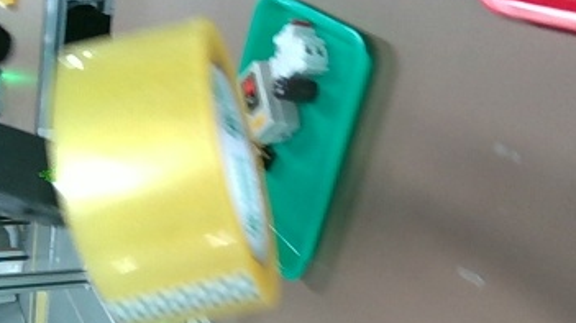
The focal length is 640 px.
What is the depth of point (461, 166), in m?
0.633
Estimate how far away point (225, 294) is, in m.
0.210
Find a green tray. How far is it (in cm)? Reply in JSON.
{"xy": [304, 174], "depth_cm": 84.2}
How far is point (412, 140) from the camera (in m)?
0.687
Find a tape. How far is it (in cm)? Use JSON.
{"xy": [153, 169], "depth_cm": 18.5}
